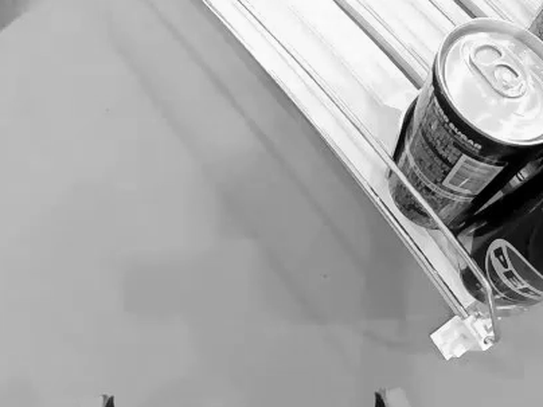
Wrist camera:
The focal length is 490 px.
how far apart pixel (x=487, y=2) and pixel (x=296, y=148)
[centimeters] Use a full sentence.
The direct distance between pixel (x=487, y=2) and pixel (x=296, y=148) works out to 17.7 cm.
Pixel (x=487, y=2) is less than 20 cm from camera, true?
no
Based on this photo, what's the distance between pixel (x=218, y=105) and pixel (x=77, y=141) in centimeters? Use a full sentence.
The real-world distance between pixel (x=218, y=105) and pixel (x=77, y=141) is approximately 9.4 cm.
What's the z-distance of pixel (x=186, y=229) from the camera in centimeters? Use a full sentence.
In this image, the depth of pixel (x=186, y=229) is roughly 27.2 cm.
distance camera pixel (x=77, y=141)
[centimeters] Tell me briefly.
The range from the camera to pixel (x=77, y=141) is 29.3 cm.
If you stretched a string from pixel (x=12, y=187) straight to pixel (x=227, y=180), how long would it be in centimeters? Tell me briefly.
From pixel (x=12, y=187) to pixel (x=227, y=180) it is 14.5 cm.
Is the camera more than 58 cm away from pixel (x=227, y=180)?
no
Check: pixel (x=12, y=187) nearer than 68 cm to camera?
yes
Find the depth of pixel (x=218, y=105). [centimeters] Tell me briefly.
The image puts pixel (x=218, y=105) at a depth of 29.2 cm.
